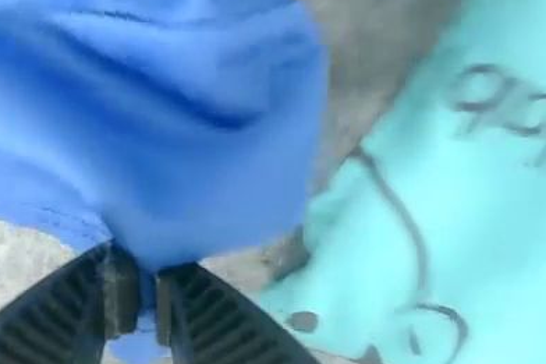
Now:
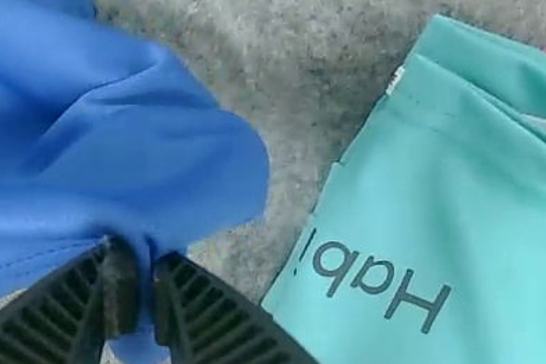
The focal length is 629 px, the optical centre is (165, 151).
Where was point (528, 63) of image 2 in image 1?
out of view
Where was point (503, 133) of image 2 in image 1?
out of view
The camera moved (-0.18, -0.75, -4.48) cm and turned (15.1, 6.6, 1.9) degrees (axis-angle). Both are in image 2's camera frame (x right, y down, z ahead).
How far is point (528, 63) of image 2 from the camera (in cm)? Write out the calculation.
In image 1: out of view, so can't triangulate
Estimated depth ~ 19.4 cm
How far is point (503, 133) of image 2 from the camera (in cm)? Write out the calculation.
In image 1: out of view, so can't triangulate
Estimated depth ~ 19.1 cm
